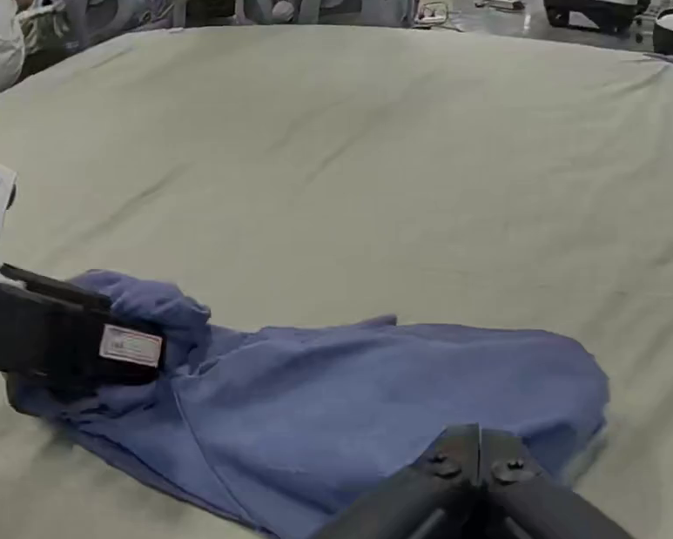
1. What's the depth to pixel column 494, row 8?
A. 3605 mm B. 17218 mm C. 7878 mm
A
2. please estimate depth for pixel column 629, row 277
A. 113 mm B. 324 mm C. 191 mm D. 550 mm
B
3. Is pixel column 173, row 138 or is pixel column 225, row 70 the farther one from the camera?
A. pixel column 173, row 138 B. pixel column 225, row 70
B
